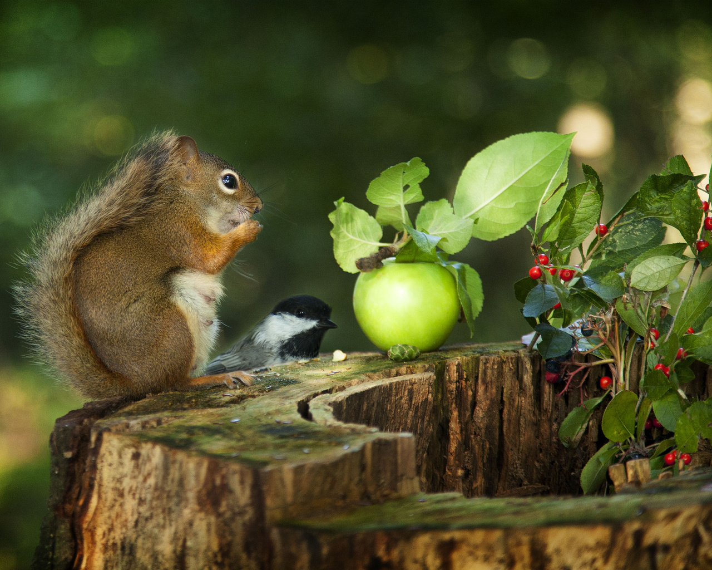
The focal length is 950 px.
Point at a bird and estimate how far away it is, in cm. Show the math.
Location: (278, 336)
Edges: (204, 373), (330, 309)
Size in pixels = √((330 − 204)² + (373 − 309)²) = 141 px
Real size ≈ 9.9 cm
Depth = focal length × real size / size in pixels = 950 × 9.9 / 141 = 66.7 cm
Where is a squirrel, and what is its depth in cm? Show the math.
Location: (139, 273)
Edges: (73, 384), (211, 155)
Size in pixels = √((211 − 73)² + (384 − 155)²) = 267 px
Real size ≈ 14.1 cm
Depth = focal length × real size / size in pixels = 950 × 14.1 / 267 = 50.2 cm
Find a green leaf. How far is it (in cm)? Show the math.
Location: (511, 182)
Edges: (461, 216), (572, 134)
Size in pixels = √((572 − 461)² + (216 − 134)²) = 138 px
Real size ≈ 7.9 cm
Depth = focal length × real size / size in pixels = 950 × 7.9 / 138 = 54.4 cm
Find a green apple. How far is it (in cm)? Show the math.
Location: (406, 304)
Edges: (354, 302), (459, 307)
Size in pixels = √((459 − 354)² + (307 − 302)²) = 105 px
Real size ≈ 6.1 cm
Depth = focal length × real size / size in pixels = 950 × 6.1 / 105 = 55.2 cm
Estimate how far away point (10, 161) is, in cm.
86.6
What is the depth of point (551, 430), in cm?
53.6
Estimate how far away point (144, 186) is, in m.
0.521
